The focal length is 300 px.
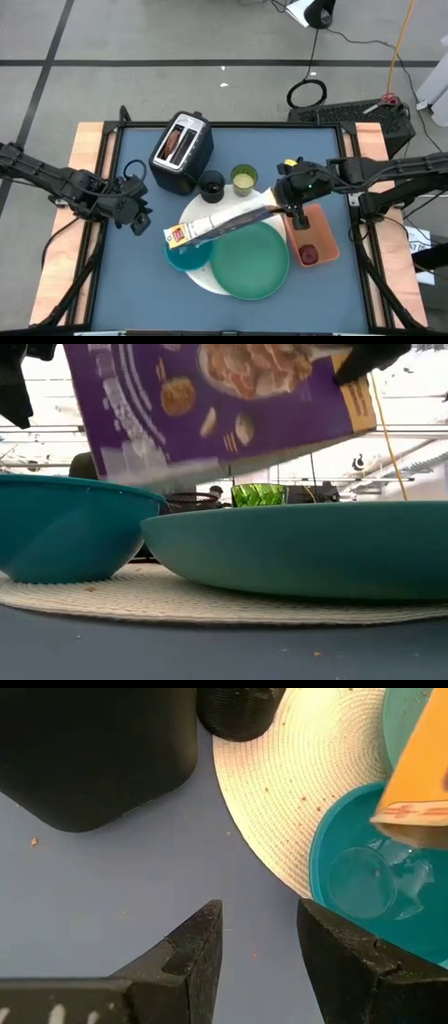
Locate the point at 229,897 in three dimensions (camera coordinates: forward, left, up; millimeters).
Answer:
(280, -5, -39)

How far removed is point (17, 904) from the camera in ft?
0.838

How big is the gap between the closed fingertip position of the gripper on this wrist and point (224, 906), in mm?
172

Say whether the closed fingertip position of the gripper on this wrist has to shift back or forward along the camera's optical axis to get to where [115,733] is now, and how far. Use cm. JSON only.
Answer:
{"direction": "forward", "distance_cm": 6.5}

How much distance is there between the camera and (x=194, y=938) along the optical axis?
0.233ft

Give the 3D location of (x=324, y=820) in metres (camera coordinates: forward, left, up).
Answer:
(0.237, -0.080, 0.029)

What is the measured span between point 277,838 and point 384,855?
9.9 cm

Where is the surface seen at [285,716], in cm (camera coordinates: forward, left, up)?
(32.0, -6.5, 14.9)

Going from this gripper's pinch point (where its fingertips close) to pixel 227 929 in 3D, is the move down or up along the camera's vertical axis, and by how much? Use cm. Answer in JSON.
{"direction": "down", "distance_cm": 4.7}

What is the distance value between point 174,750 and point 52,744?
82 mm

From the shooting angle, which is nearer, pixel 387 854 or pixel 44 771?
pixel 44 771

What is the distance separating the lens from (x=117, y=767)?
0.668 feet

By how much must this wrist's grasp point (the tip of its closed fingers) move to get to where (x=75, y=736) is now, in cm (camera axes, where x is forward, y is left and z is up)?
(5.2, 9.2, 8.3)

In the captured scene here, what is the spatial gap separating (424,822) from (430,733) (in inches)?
3.12

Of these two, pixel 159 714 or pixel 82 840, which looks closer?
pixel 159 714

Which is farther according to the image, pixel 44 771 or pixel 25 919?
pixel 25 919

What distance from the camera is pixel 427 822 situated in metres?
0.161

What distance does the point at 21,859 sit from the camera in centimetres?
26.2

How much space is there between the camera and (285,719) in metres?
0.320

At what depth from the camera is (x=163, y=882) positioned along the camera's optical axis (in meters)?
0.275

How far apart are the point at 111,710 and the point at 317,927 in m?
0.148

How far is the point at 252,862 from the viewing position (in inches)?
11.40

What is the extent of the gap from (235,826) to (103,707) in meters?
0.163

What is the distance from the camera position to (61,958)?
0.828 ft

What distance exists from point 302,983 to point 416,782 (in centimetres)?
19.3
